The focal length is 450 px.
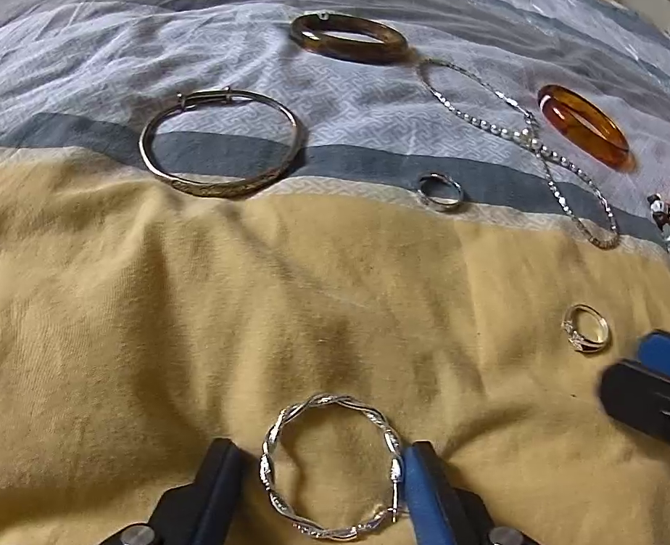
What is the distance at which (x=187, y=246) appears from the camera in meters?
0.128

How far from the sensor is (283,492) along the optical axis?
93 mm

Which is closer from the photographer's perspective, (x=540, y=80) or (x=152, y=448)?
(x=152, y=448)

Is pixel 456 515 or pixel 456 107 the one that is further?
pixel 456 107

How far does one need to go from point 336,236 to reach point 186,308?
0.057m

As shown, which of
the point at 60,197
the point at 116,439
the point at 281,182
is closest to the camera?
the point at 116,439

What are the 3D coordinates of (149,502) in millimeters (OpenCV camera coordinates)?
(-45, 54, 90)

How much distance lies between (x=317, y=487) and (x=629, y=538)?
0.297ft

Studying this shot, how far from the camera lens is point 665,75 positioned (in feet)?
1.701

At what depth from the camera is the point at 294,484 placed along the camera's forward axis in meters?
0.094

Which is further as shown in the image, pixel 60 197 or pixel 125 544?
pixel 60 197

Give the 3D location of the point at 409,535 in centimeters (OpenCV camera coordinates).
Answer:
(1.8, 5.9, 8.8)

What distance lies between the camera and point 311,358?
0.373 ft

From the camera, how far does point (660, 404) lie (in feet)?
0.320

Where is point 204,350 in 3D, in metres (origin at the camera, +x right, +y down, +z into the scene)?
(-0.034, 0.020, 0.112)

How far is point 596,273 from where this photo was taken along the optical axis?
166 mm

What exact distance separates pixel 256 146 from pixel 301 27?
0.129 m

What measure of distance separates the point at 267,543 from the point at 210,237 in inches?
3.44

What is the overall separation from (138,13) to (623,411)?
35.5 centimetres

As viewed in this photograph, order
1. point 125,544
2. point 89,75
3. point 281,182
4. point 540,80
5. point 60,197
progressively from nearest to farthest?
point 125,544, point 60,197, point 281,182, point 89,75, point 540,80

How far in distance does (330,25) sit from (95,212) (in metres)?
0.214

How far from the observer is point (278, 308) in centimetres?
12.1

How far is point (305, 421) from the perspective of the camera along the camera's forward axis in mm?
104
